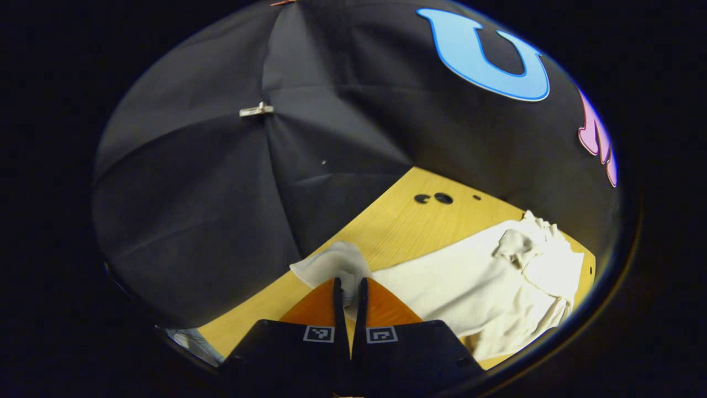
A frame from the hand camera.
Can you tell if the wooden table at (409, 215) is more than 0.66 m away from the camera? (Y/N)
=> N.
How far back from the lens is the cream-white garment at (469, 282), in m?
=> Approximately 0.216 m.
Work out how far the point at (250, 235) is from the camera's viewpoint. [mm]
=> Approximately 499 mm.
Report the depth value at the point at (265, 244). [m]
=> Approximately 0.537 m.
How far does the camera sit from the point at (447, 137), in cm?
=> Approximately 39.2 cm.
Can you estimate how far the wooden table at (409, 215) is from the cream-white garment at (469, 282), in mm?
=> Approximately 198 mm.
